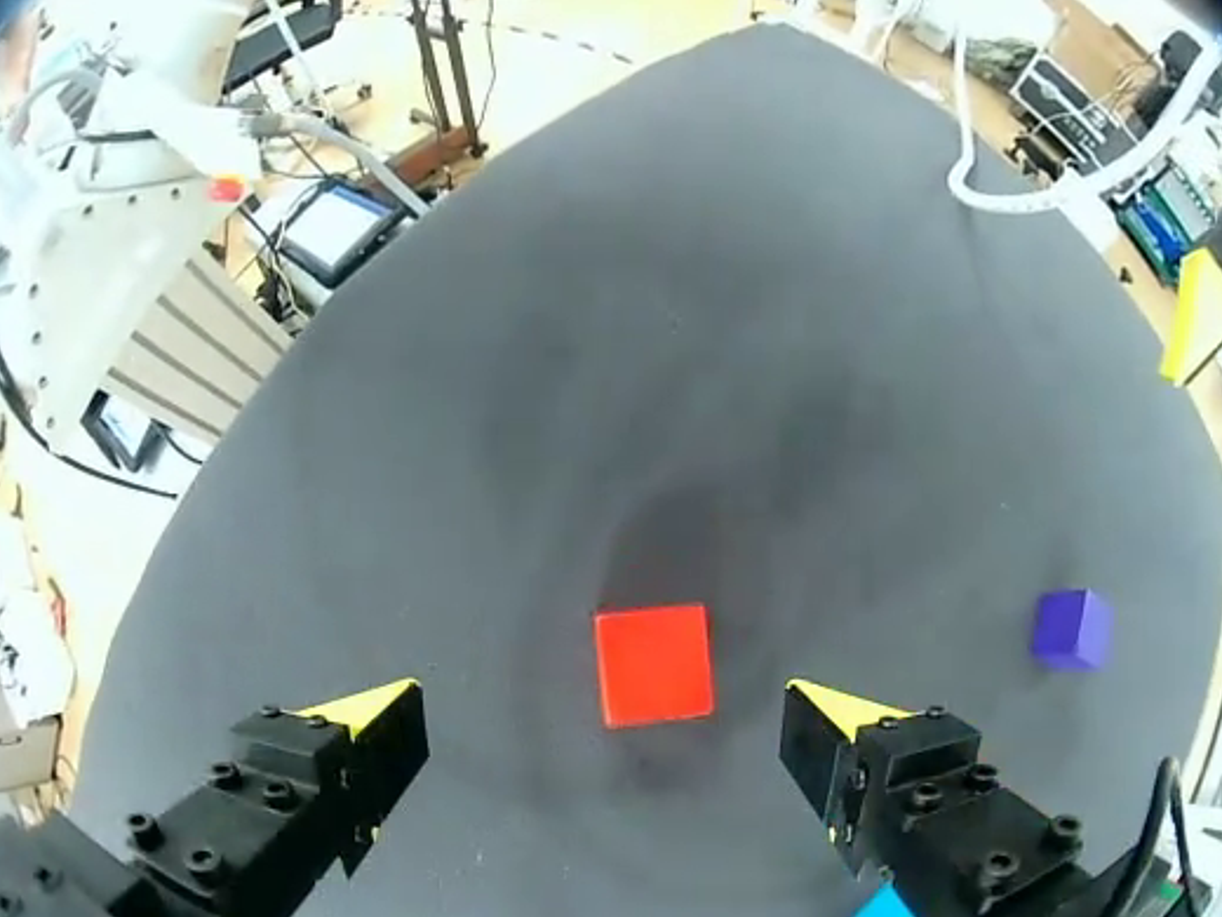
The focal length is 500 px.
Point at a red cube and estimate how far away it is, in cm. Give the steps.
Location: (654, 664)
Opposite edges: (599, 670), (711, 662)
Apparent span = √((711 - 599)² + (670 - 662)²) = 112 px
Actual span ≈ 3.0 cm
Distance from the camera = focal length × actual span / apparent span = 500 × 3.0 / 112 = 13.4 cm
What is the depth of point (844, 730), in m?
0.08
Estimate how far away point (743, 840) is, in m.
0.14
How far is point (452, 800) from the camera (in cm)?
14.2
